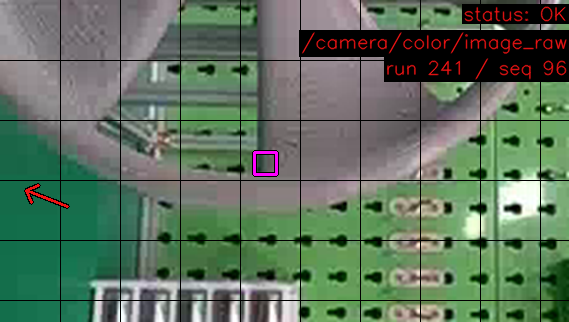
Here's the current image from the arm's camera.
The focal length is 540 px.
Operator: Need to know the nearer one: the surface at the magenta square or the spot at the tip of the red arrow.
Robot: The surface at the magenta square
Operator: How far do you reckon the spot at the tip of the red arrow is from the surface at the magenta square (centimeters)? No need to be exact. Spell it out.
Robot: Thirty-five centimetres
